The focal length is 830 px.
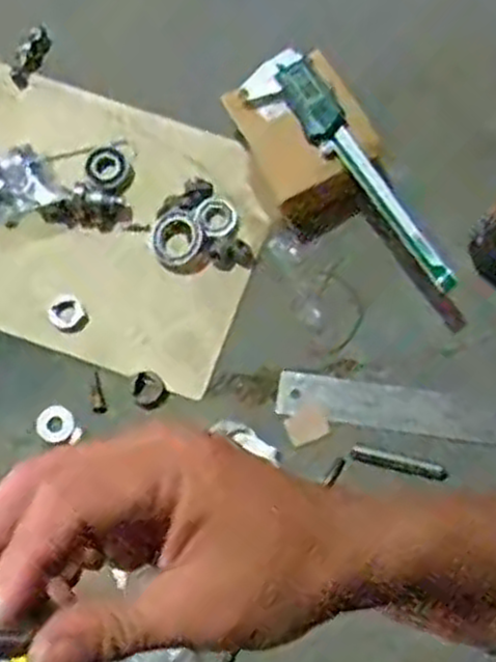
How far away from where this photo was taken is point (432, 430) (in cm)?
64.7

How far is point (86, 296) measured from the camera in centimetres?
69.3

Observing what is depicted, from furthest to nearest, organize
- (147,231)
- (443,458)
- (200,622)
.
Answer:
(147,231) → (443,458) → (200,622)

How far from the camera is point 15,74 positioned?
0.75 meters

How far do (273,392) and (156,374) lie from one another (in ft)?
0.31

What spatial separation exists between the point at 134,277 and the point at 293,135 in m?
0.17

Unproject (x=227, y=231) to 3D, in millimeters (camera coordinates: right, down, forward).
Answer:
(-16, -80, 695)

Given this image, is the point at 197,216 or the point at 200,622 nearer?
the point at 200,622

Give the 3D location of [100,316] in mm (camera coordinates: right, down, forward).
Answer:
(-121, -11, 689)

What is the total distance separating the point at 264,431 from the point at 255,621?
37.2cm

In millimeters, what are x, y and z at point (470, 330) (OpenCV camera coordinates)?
(176, 0, 655)

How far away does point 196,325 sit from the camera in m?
0.68

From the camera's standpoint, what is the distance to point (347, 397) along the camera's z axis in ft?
2.16

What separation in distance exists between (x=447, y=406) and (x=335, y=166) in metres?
0.21

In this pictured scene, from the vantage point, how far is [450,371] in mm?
652

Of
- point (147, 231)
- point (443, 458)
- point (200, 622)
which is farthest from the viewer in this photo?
point (147, 231)

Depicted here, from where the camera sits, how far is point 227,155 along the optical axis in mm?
711

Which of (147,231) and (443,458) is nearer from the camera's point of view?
(443,458)

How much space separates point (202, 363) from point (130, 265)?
0.342 ft

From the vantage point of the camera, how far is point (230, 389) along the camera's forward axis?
2.208 feet

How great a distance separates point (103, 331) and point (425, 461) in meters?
0.28

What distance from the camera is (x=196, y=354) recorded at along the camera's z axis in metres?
0.68

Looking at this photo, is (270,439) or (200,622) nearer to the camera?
(200,622)
